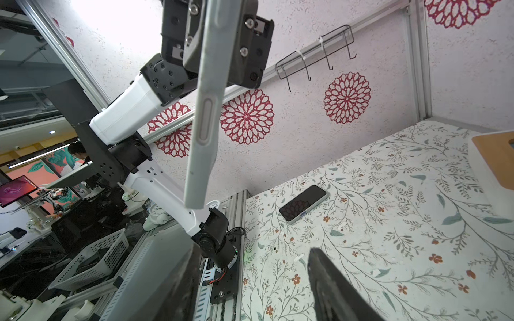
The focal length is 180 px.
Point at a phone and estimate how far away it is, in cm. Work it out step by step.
Pixel: (309, 198)
Endpoints: (283, 217), (323, 189)
Size in the image = sqrt((323 - 283)^2 + (217 - 189)^2) = 49 px
Real size ≈ 14.9 cm
Depth = focal length * real size / size in the image = 180 * 14.9 / 49 = 54.7 cm
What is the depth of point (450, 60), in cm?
52.4
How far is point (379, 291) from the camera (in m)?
0.307
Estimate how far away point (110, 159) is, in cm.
35.4
